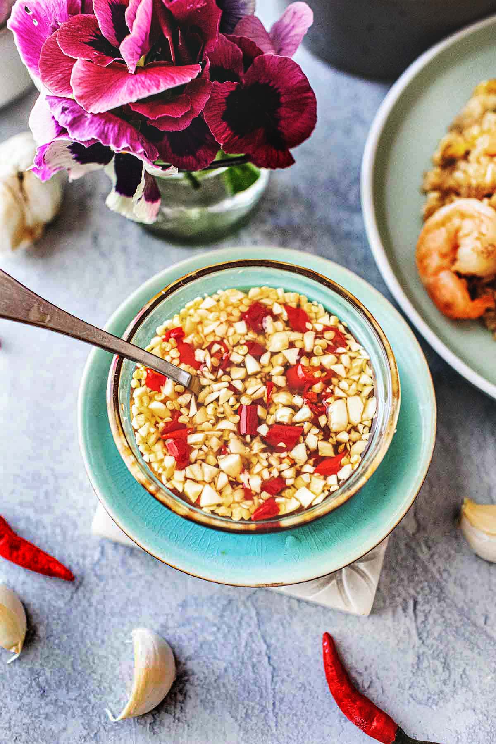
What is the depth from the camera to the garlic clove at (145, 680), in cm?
47.3
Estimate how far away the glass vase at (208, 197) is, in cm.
51.3
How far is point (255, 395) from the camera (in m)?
0.449
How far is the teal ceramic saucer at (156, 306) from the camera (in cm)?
45.3
